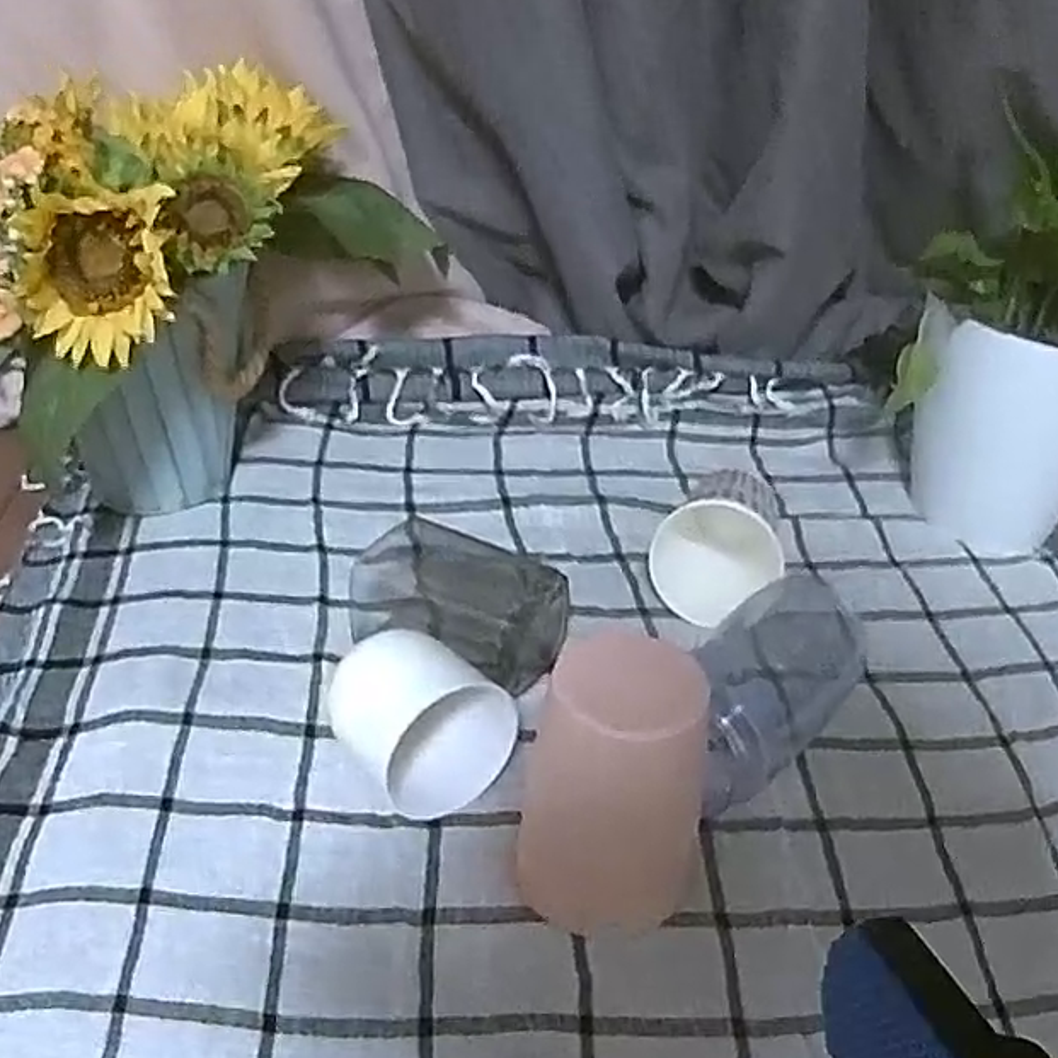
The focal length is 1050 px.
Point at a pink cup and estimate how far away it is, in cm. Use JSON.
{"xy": [610, 786], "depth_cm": 35.6}
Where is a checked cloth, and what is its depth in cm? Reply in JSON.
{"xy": [408, 1007], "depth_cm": 37.7}
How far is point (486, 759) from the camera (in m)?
0.46
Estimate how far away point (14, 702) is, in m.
0.52
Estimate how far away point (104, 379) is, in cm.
51.1
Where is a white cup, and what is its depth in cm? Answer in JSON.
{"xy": [421, 723], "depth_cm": 44.0}
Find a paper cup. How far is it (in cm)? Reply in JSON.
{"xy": [714, 547], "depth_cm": 53.4}
